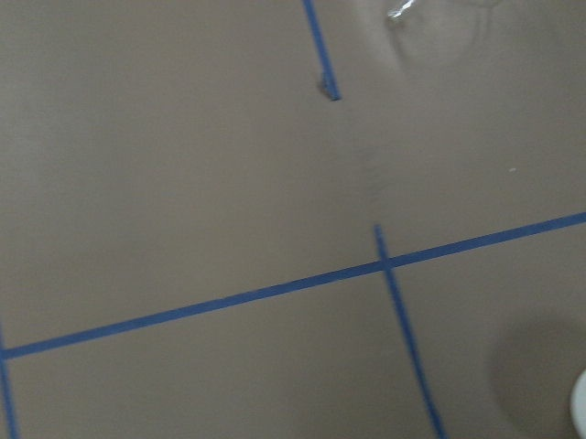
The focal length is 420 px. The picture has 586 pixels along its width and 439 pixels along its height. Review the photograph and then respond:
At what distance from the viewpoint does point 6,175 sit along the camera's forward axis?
468mm

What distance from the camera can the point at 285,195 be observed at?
43.9 centimetres

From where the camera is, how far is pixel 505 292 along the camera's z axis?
41.0 cm

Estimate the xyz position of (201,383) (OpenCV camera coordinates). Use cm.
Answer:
(-9.1, 16.2, 42.4)

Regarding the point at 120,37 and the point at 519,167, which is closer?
the point at 519,167

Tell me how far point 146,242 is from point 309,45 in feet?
0.898

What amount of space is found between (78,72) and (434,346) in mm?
479

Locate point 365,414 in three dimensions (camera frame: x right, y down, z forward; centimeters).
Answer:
(7.0, 18.6, 40.8)

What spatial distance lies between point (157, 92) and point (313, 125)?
0.578ft

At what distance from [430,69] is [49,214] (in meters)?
0.434

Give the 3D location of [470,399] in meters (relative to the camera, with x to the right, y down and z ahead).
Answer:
(0.168, 0.169, 0.402)

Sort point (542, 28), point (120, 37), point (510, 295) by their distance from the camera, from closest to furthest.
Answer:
1. point (510, 295)
2. point (542, 28)
3. point (120, 37)

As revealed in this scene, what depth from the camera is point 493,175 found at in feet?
1.393

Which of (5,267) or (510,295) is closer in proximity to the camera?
(510,295)

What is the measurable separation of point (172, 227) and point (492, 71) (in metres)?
0.368

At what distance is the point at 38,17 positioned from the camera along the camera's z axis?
490 millimetres

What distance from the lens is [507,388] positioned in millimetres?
401

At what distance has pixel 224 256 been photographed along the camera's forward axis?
0.437 meters

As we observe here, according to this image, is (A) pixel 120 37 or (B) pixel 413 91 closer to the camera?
(B) pixel 413 91

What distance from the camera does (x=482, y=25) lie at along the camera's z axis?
44.4 centimetres

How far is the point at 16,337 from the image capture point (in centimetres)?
44.6

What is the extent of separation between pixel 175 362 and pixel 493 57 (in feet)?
1.486

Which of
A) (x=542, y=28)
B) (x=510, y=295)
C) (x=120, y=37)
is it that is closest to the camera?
(x=510, y=295)
